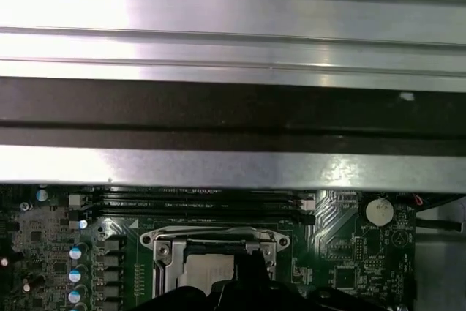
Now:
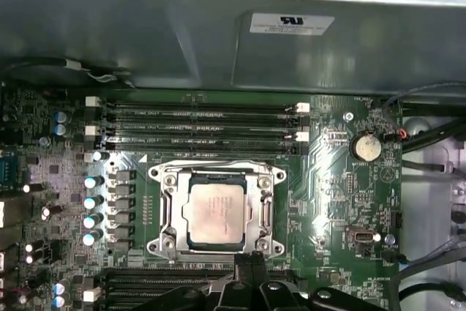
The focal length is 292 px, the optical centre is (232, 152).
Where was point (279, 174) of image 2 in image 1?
[282, 240]
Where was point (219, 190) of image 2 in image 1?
[217, 261]
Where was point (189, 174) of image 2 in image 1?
[183, 243]
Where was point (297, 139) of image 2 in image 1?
[302, 207]
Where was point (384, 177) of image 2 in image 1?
[396, 241]
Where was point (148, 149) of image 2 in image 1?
[139, 214]
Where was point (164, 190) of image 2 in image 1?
[156, 260]
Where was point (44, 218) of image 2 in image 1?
[24, 292]
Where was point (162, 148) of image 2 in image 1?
[154, 214]
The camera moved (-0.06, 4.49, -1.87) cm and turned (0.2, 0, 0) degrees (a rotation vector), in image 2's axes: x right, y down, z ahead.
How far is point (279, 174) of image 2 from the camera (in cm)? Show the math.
In image 1: (282, 240)
Lens distortion: small
Without the rotation = (282, 240) rotated by (-0.2, 0, 0) degrees = (282, 241)
Disparity in y = 241 - 174 = 67 px
Pixels from centre = 241 - 152 = 89 px
Depth = (focal length * move down - pixels from centre * move ahead) / disparity = (292 * 4.49 - 89 * (-1.87)) / 67 = (1311.08 - (-166.43)) / 67 = 1477.51 / 67 = 22.1 cm
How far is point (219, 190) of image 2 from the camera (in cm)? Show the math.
In image 1: (217, 261)
Lens distortion: small
Without the rotation = (217, 261) rotated by (-0.2, 0, 0) degrees = (217, 262)
Disparity in y = 262 - 190 = 72 px
Pixels from centre = 262 - 152 = 110 px
Depth = (focal length * move down - pixels from centre * move ahead) / disparity = (292 * 4.49 - 110 * (-1.87)) / 72 = (1311.08 - (-205.7)) / 72 = 1516.78 / 72 = 21.1 cm
